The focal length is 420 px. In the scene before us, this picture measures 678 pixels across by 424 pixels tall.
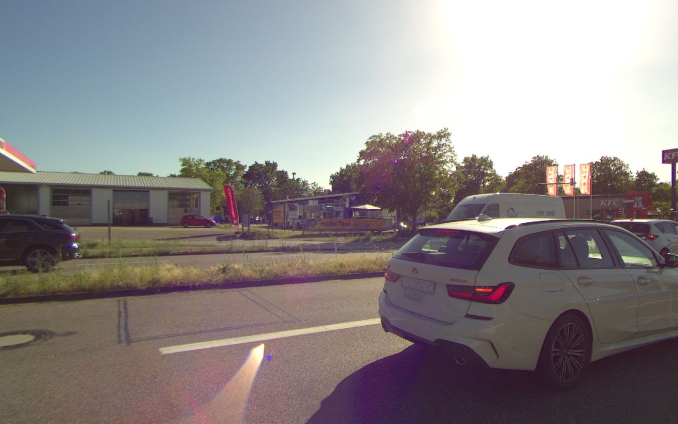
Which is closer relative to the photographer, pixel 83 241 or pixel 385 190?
pixel 83 241

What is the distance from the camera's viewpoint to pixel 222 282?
8.44m

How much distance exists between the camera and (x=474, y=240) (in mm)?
3802

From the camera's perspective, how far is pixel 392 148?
3076 centimetres

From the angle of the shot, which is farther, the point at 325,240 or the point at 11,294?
the point at 325,240

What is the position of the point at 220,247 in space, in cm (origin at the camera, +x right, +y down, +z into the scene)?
(-588, 168, 2099)

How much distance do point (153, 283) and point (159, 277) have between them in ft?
0.74

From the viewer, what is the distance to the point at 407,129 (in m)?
32.7

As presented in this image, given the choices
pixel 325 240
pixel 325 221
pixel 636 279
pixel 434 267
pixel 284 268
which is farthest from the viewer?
pixel 325 221

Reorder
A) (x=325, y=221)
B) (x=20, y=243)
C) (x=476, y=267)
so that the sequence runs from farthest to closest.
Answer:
(x=325, y=221)
(x=20, y=243)
(x=476, y=267)

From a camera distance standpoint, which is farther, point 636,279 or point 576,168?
point 576,168

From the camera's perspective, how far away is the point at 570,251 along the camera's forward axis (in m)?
3.77

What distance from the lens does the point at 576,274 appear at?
3717 millimetres

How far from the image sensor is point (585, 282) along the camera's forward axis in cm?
371

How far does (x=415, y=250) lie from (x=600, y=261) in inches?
77.6

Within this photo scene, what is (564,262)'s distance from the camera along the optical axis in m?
3.73

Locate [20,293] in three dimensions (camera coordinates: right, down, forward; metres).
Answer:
(-5.11, 1.27, 6.92)

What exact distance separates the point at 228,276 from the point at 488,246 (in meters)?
6.36

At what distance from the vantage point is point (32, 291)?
7.08m

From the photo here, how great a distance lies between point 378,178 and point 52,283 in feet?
82.4

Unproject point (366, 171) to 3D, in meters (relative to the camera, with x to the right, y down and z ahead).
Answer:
(2.14, -3.04, 32.29)

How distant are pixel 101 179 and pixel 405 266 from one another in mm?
55791

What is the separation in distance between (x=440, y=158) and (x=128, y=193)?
3869 cm
